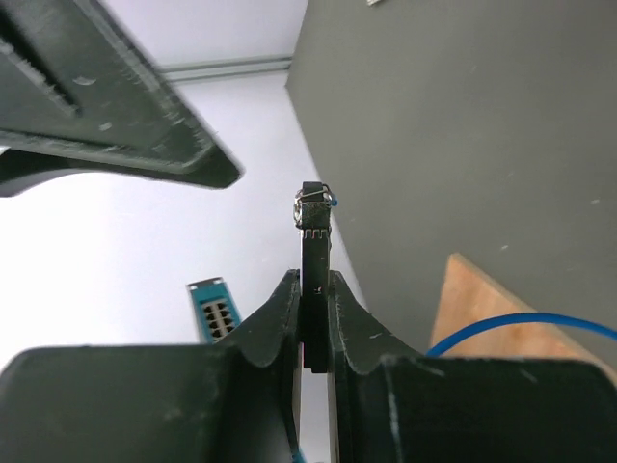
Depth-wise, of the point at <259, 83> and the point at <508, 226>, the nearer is the point at <508, 226>.
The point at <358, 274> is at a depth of 748 mm.
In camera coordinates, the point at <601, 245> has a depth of 297 mm.
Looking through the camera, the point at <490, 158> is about 377 mm away.
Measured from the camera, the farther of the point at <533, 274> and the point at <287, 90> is the point at <287, 90>.
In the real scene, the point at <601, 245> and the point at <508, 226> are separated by 88 mm, point to point.
